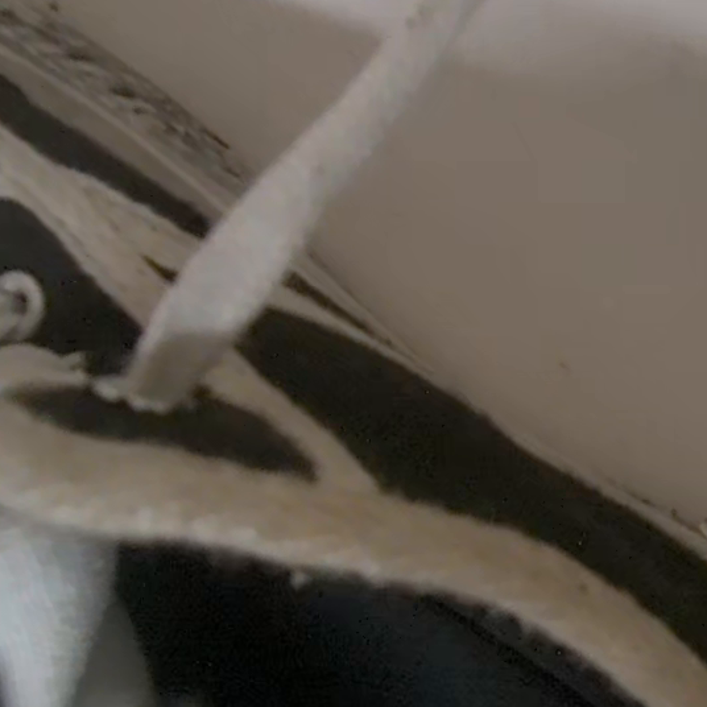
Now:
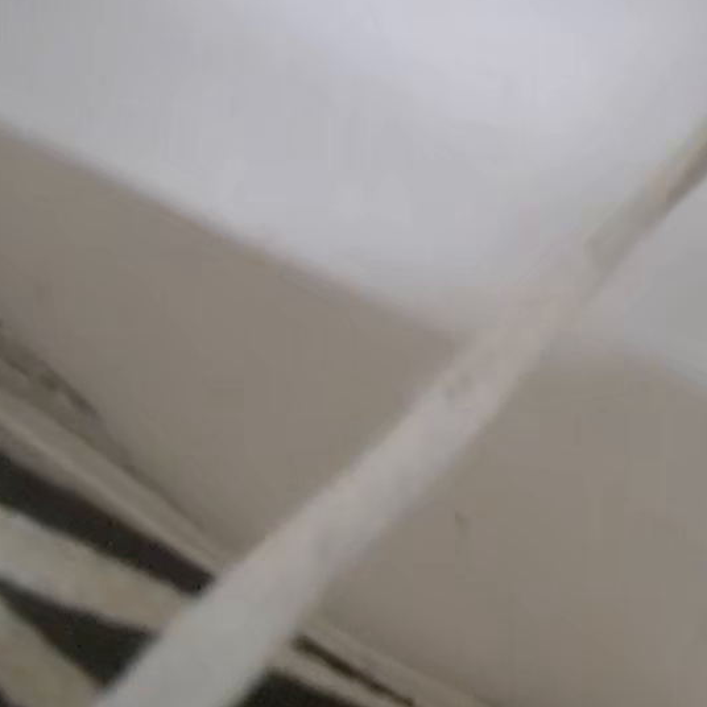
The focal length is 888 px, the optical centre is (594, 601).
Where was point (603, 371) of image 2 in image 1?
[659, 212]
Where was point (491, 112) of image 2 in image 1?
out of view
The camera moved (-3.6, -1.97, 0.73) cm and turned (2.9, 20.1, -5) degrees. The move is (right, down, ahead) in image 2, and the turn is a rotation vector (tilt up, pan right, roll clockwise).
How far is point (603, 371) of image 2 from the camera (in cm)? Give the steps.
In image 1: (659, 212)
Lens distortion: small, but non-square pixels can throw off triangulation
Depth by eye ≈ 13.3 cm
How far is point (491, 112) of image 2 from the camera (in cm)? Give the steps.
In image 1: out of view, so can't triangulate
Depth by eye ≈ 12.3 cm
